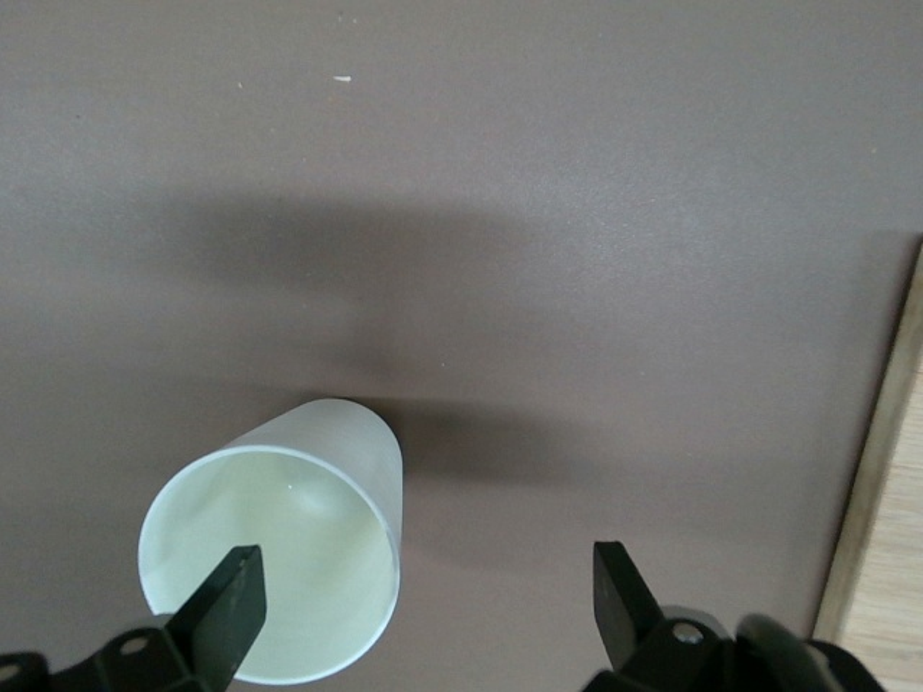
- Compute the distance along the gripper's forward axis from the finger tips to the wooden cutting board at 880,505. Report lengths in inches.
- 2.1 in
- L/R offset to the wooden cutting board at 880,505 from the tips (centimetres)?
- right: 17.5 cm
